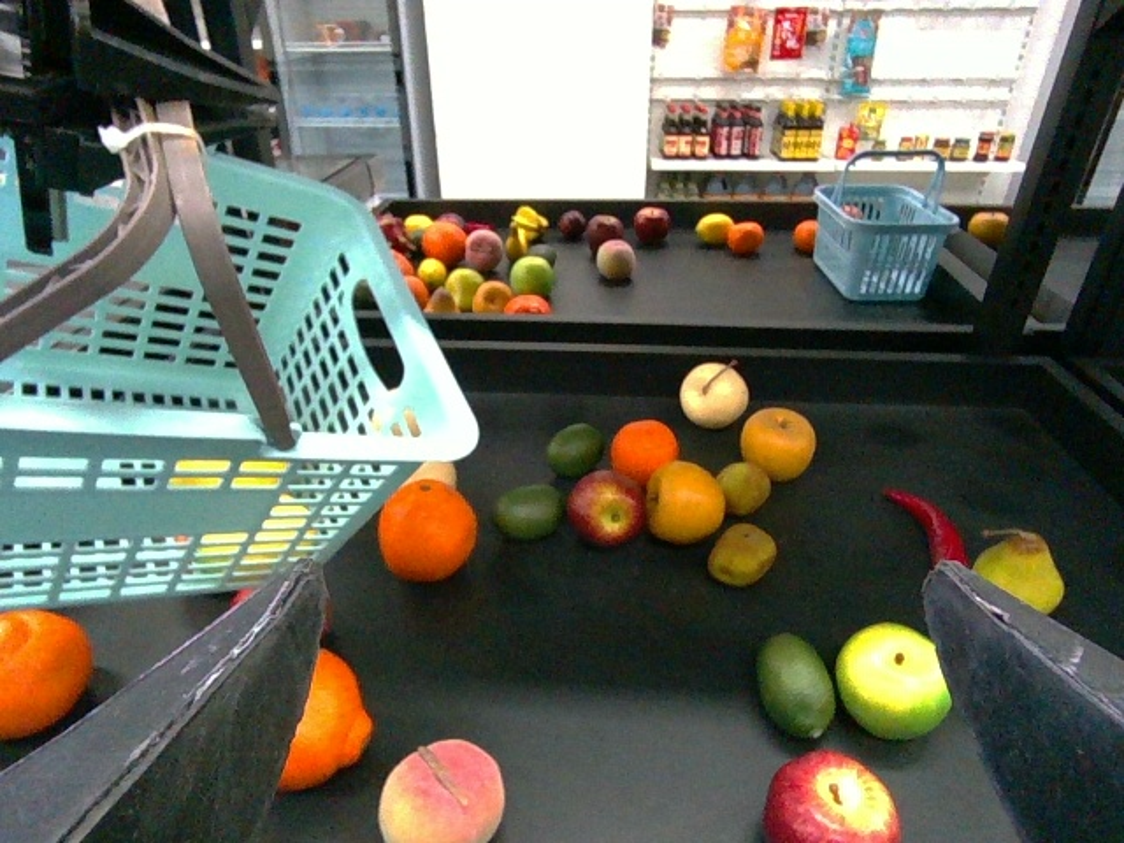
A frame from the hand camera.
1. How long would the green fruit at (794, 680) be if I held it up to a ruler in inches?
Maybe 3.1 in.
2. Distance from the lemon at (712, 229) to the green fruit at (794, 680) in inches?
Around 47.3 in, point to point.
3. Report the depth value at the lemon at (712, 229). I need it in inches.
60.6 in from the camera.
